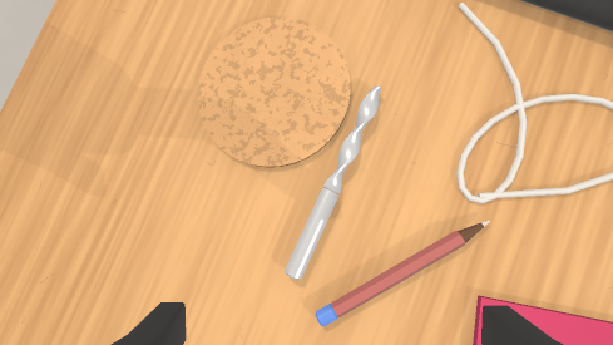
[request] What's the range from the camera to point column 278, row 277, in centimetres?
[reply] 19.5 cm
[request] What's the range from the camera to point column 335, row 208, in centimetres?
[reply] 19.6 cm
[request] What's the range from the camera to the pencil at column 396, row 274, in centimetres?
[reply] 18.1 cm
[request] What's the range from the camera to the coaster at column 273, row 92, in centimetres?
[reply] 20.3 cm
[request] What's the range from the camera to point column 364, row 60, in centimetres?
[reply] 20.4 cm
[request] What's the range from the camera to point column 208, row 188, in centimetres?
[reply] 20.5 cm
